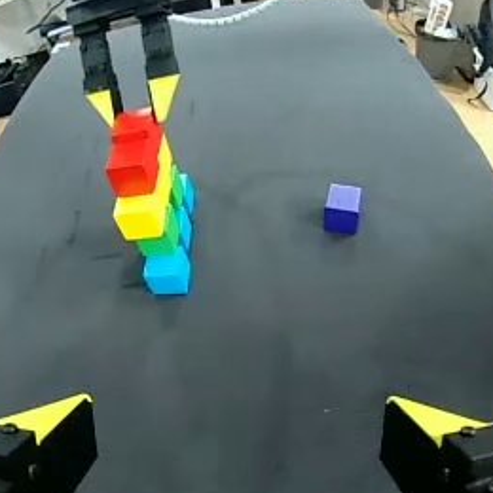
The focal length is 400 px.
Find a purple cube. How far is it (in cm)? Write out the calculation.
Location: (342, 211)
Edges: (340, 231), (344, 184)
Size in the image = √((344 - 340)² + (231 - 184)²) = 47 px
Physical size ≈ 4.2 cm
Depth = focal length · physical size / size in the image = 400 · 4.2 / 47 = 35.7 cm
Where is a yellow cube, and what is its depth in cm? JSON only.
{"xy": [139, 215], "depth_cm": 28.2}
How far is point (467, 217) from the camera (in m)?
0.342
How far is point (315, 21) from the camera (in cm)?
63.4
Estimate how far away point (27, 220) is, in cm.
42.8
